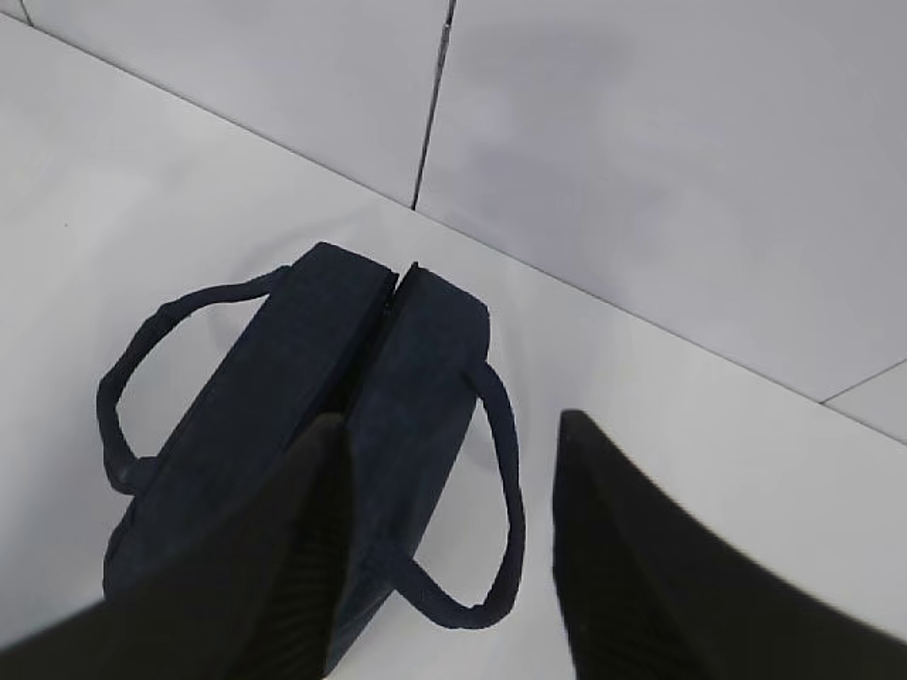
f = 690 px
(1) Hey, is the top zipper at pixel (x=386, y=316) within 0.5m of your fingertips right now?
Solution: Yes.
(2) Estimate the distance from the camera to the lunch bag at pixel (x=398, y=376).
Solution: 0.375m.
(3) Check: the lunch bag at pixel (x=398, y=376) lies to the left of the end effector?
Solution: Yes.
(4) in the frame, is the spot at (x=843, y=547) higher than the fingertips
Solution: No.
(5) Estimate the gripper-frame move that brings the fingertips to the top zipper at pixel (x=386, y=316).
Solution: 0.032m to the left, then 0.093m down, then 0.266m forward.
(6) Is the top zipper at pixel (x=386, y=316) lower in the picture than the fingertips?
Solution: No.
